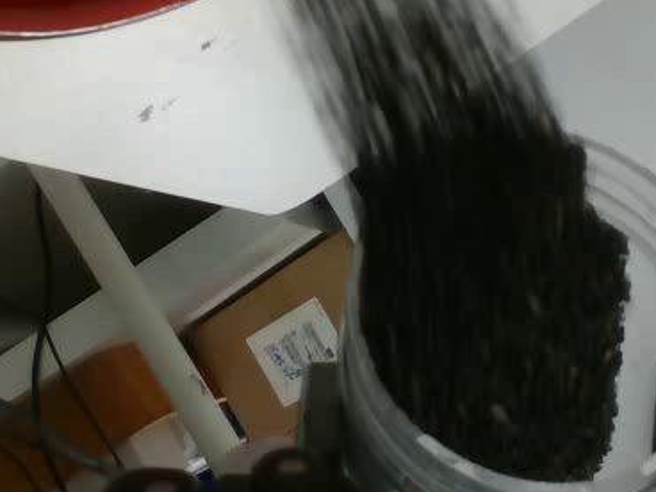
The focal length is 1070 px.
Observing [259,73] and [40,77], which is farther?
[259,73]

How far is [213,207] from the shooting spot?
1.32 m

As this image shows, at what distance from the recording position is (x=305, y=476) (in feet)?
0.46

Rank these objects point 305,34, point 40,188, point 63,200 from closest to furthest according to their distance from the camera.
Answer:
point 305,34 → point 63,200 → point 40,188

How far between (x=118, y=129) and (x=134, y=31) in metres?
0.08

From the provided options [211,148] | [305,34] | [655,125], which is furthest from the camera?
[655,125]

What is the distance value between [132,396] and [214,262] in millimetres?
172

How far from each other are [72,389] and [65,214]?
0.643 feet

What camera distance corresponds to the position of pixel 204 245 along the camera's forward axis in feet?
3.80

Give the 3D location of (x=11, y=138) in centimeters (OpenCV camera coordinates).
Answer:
(-12.0, -4.1, 41.4)

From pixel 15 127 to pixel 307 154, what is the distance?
0.837ft

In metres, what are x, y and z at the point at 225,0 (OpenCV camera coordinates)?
(-0.038, -0.092, 0.410)

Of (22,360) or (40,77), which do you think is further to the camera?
(22,360)

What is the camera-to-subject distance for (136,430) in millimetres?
1158

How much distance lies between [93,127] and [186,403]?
66.6cm

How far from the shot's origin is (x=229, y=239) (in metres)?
1.15

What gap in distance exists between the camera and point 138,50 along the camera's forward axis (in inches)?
16.05

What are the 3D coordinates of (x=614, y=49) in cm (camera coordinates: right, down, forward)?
(24.7, -17.0, 93.6)

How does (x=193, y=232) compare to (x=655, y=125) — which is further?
(x=193, y=232)

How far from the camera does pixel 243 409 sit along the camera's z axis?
1316 mm

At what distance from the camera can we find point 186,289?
116.2cm

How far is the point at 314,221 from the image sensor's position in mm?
1242

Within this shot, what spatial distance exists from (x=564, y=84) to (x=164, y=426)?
559 mm
